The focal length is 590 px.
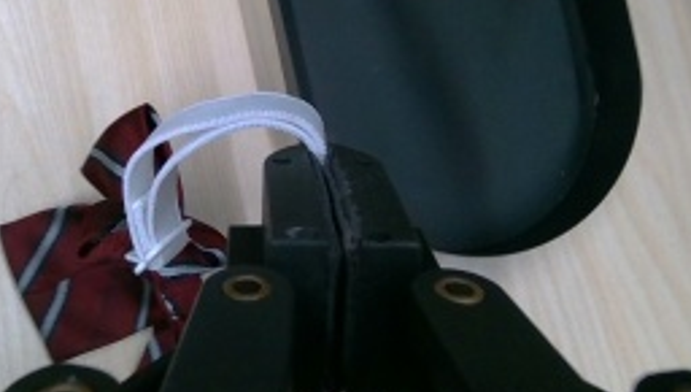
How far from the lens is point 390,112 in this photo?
0.28 meters

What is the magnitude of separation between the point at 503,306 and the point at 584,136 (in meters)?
0.26

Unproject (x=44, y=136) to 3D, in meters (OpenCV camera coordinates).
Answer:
(-0.132, -0.026, 0.240)

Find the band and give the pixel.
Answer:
(219, 125)

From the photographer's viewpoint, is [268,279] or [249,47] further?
[249,47]

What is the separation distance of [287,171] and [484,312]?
42 mm

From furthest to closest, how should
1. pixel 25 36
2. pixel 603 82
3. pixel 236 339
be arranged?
1. pixel 603 82
2. pixel 25 36
3. pixel 236 339

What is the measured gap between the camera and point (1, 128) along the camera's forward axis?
0.24 metres

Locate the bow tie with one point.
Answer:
(79, 260)

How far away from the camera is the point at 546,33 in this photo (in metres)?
0.30

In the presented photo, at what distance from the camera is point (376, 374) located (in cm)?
8.3

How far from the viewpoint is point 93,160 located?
24.3 cm

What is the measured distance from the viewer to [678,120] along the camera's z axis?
32.0 cm

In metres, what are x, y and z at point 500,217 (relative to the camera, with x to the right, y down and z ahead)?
(0.072, 0.009, 0.292)

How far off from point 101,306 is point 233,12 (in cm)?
14.4

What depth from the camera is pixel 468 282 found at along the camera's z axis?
0.253 feet

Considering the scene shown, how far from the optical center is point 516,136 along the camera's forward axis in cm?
29.6

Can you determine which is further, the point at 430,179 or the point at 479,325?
the point at 430,179

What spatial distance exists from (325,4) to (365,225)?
0.21 meters
